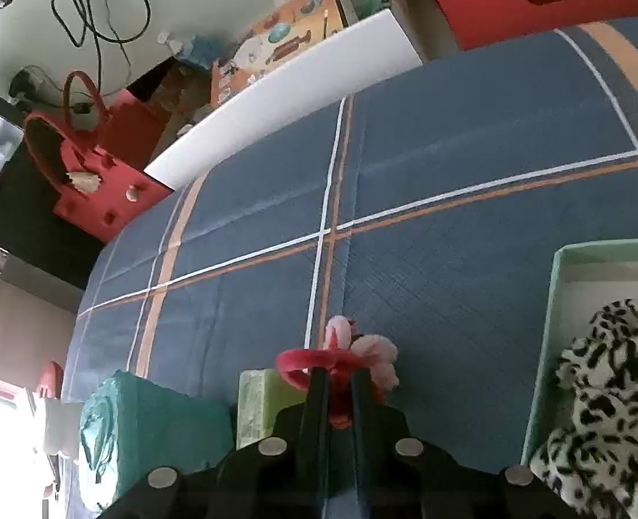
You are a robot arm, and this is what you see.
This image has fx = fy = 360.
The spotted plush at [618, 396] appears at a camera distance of 7 cm.
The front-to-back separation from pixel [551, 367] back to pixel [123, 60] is 49 cm.
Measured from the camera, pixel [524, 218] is 15 cm away.
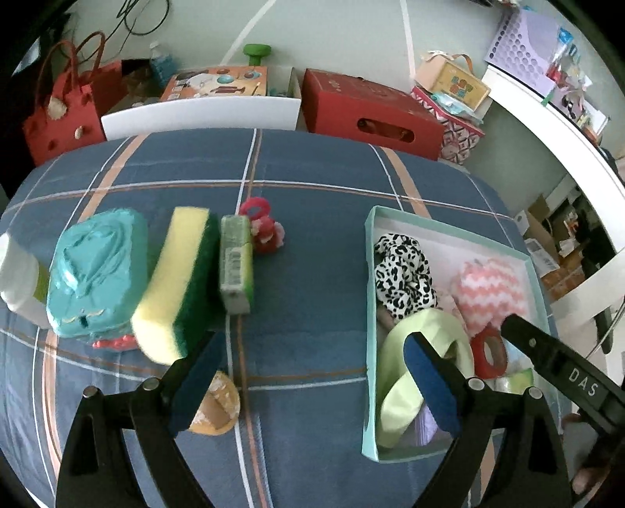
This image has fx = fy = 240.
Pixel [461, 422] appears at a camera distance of 5 cm.
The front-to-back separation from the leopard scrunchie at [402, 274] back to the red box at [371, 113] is 24 cm.
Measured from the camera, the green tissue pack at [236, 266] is 16 cm away.
